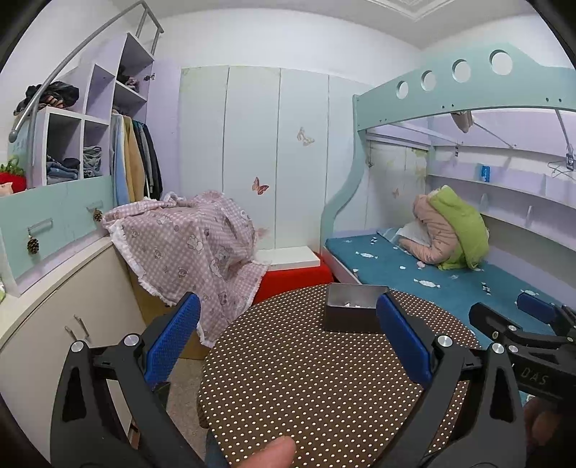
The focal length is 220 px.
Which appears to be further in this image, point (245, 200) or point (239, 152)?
point (245, 200)

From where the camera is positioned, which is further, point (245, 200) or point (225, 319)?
point (245, 200)

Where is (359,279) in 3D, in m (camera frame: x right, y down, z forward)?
(0.413, 0.273, 1.213)

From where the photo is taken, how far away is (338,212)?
1.77 m

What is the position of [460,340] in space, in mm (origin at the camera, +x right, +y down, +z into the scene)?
(371, 231, 323)

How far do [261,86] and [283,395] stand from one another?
5.722ft

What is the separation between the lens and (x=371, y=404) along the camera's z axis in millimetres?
239

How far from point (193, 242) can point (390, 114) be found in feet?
4.32

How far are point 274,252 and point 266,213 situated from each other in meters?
0.30

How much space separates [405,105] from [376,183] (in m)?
0.85

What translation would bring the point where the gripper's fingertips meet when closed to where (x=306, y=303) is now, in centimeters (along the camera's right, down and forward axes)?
(4.4, 14.0, 39.2)

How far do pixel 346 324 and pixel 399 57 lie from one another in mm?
2416

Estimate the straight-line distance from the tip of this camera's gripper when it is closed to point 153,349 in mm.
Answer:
85

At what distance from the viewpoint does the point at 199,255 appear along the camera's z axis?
86.1 cm

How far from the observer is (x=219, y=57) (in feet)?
4.04

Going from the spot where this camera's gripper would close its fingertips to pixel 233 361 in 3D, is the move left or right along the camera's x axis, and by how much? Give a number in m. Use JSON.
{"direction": "left", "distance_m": 0.097}

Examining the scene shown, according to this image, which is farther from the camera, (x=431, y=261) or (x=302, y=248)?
(x=302, y=248)

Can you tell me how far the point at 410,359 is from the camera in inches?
2.72

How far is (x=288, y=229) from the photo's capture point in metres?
1.74

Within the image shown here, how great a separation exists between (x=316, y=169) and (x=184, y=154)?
1.00 meters

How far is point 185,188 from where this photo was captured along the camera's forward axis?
147.0 cm

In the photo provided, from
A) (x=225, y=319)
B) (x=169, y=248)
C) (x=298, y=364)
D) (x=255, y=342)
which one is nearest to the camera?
(x=298, y=364)

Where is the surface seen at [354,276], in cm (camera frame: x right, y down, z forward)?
(40.0, 26.5, 127.3)

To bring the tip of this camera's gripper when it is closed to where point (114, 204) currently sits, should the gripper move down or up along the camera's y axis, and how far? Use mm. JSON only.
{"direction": "up", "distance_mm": 177}

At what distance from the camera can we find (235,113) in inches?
55.30

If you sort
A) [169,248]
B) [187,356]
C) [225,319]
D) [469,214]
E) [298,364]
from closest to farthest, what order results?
[298,364]
[169,248]
[225,319]
[187,356]
[469,214]

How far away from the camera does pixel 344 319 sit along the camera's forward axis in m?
0.40
